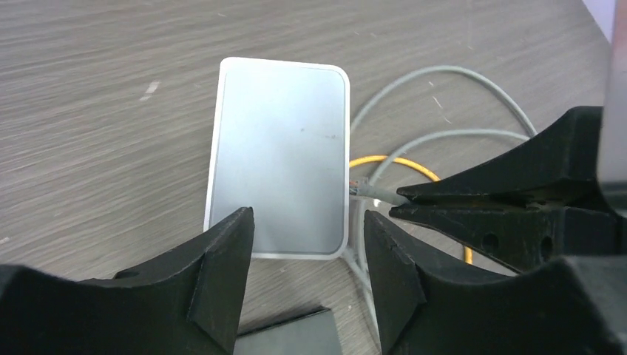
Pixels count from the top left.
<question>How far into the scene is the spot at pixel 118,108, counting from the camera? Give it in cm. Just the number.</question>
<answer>27.8</answer>
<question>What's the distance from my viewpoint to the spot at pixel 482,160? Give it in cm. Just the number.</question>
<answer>37.4</answer>
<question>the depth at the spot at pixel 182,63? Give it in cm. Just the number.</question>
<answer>30.4</answer>
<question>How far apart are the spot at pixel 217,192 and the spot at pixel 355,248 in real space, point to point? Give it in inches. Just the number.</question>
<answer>7.4</answer>
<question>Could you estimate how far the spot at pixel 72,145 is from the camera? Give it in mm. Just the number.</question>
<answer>260</answer>
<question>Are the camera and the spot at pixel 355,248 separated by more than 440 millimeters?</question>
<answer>No.</answer>
